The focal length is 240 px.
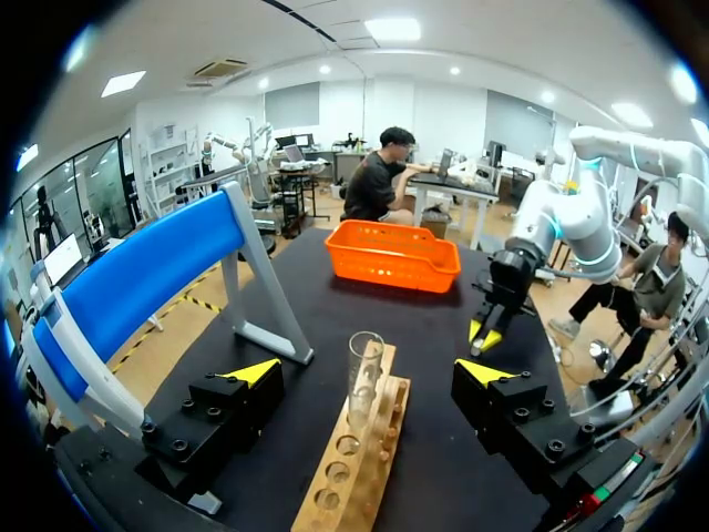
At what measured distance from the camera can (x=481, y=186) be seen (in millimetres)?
1560

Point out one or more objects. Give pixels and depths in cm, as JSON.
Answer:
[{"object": "test tube", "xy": [363, 377], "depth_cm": 15.5}]

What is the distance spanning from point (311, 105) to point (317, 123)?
1.657 feet

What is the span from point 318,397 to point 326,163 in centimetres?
254.9

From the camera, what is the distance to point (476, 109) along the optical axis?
361.1 centimetres

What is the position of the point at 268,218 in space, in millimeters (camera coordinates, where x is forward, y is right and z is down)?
(2426, -1090, -660)

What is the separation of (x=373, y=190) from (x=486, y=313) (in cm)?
133.9

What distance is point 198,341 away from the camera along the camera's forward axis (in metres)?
0.357

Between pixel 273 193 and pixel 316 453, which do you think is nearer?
pixel 316 453

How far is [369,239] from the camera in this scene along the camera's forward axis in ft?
2.019

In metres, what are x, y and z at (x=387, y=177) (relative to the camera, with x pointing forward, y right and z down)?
(1.540, 0.149, -0.699)

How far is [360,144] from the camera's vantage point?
374.9 centimetres

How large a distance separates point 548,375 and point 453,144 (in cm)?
517.7

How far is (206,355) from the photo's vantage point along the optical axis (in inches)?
13.26

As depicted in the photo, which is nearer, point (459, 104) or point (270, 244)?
point (270, 244)

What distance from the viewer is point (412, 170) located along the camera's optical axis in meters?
1.654

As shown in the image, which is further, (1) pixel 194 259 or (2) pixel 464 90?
(2) pixel 464 90

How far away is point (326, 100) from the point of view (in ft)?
13.886
